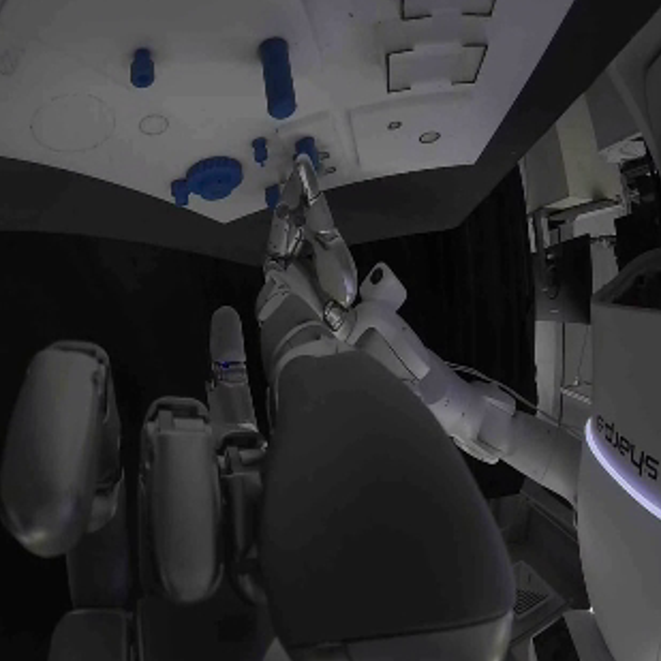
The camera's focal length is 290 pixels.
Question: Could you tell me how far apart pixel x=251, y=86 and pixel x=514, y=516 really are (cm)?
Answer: approximately 313.3 centimetres

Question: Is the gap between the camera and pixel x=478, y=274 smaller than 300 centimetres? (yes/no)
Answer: yes

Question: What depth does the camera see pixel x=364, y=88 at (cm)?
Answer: approximately 21.6 centimetres

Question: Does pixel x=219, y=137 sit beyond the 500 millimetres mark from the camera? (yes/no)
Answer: no

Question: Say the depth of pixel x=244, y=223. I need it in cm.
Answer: approximately 48.4 centimetres

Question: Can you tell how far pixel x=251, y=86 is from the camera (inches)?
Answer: approximately 6.7 inches

